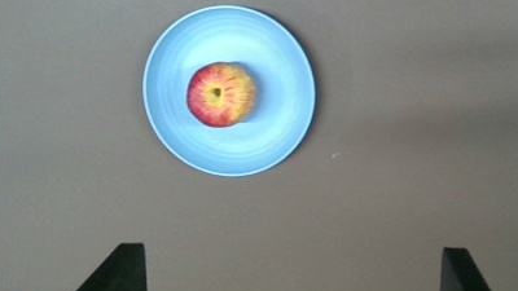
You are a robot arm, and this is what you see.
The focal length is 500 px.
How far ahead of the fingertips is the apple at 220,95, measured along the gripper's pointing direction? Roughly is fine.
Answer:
38 cm.
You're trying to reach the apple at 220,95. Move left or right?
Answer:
Left.
